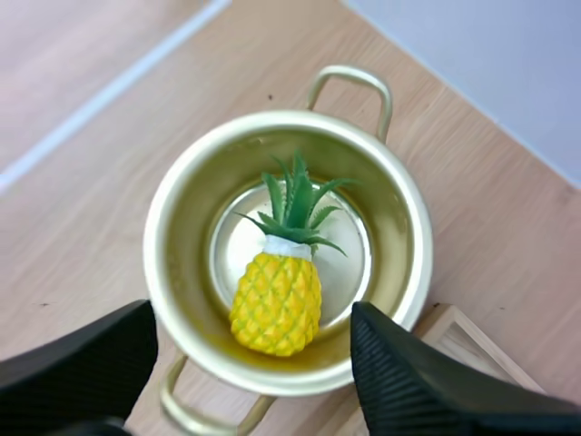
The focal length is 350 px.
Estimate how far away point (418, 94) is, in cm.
29.8
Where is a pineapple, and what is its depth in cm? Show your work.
Pixel: (275, 315)
Edge pixels: (278, 355), (302, 160)
Apparent size = sqrt((302 - 278)^2 + (355 - 160)^2) = 196 px
Real size ≈ 12.3 cm
Distance from the camera = focal length * real size / apparent size = 350 * 12.3 / 196 = 22.0 cm
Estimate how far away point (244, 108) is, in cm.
29.8
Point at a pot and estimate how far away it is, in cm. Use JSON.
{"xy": [201, 245], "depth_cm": 25.3}
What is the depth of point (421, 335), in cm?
23.5
